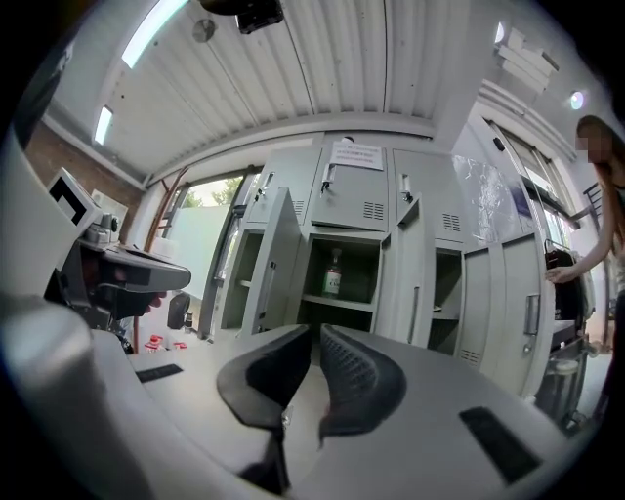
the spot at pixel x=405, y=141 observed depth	46.4 inches.
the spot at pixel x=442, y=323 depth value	17.7 inches.
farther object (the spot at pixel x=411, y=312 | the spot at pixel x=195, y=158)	The spot at pixel x=195, y=158.
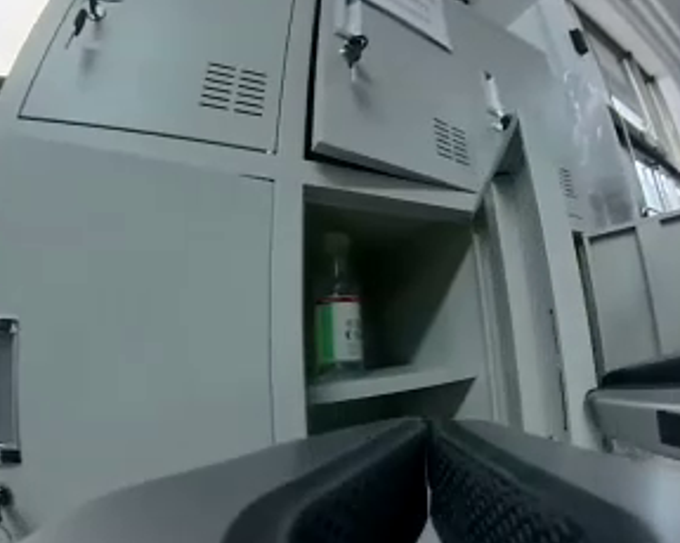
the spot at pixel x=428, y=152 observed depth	17.4 inches.
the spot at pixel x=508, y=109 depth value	22.2 inches.
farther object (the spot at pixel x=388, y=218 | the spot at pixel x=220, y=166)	The spot at pixel x=388, y=218.
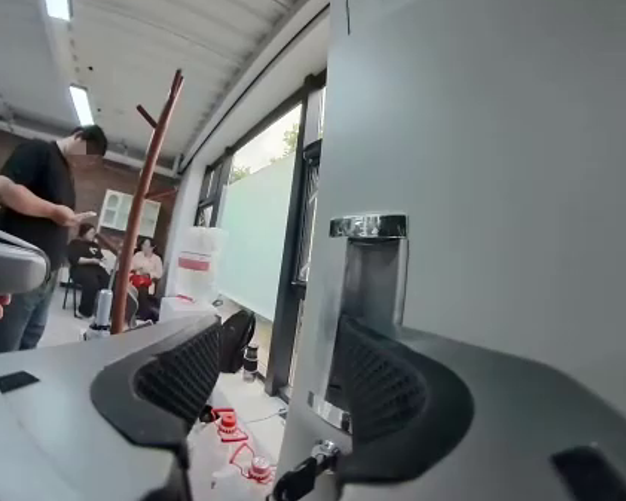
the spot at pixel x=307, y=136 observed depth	57.0 inches.
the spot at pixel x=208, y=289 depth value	54.7 inches.
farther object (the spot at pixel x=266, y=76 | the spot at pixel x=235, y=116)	The spot at pixel x=235, y=116.
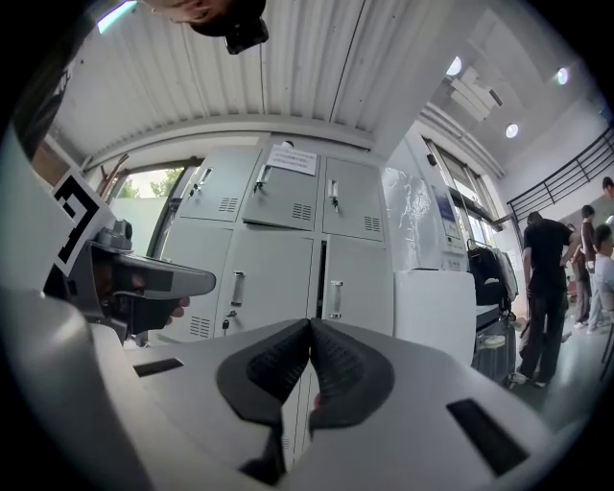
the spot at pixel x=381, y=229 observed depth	22.9 inches.
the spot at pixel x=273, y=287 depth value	17.8 inches.
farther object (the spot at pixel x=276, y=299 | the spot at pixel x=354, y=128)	The spot at pixel x=354, y=128.
